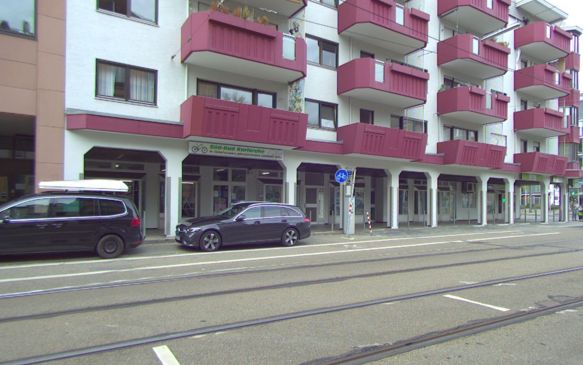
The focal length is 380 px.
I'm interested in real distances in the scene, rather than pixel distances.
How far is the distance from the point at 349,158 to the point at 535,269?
1107cm

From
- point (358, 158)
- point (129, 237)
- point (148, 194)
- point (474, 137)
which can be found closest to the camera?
point (129, 237)

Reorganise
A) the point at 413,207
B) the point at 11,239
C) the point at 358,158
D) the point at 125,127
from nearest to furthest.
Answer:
the point at 11,239
the point at 125,127
the point at 358,158
the point at 413,207

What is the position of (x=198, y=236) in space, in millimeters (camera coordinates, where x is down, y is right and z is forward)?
(1559, -2814, 11417)

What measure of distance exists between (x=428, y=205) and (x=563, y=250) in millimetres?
10519

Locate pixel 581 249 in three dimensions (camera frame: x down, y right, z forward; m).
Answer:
(1.95, 8.78, 11.30)

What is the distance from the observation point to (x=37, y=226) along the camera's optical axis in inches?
372

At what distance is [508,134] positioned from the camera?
26130mm

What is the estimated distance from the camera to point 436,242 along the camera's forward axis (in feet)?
43.4

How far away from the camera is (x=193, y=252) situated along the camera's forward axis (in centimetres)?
1071

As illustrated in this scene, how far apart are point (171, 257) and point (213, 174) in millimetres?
13903

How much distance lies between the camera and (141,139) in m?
13.3

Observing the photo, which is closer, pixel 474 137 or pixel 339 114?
pixel 339 114

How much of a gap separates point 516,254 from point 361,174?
1409cm

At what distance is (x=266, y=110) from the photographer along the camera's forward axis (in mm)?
14377

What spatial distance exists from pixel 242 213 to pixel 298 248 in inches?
84.5

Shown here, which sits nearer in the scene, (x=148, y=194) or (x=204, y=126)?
(x=204, y=126)

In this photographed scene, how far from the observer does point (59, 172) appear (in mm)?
11927

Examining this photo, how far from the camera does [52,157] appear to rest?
11857 millimetres

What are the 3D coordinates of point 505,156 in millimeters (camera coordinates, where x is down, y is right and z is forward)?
(-1724, 14647, 25824)

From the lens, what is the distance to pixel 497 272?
758 cm

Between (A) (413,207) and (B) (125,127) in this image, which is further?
(A) (413,207)

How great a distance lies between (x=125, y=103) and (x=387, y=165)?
41.5 feet
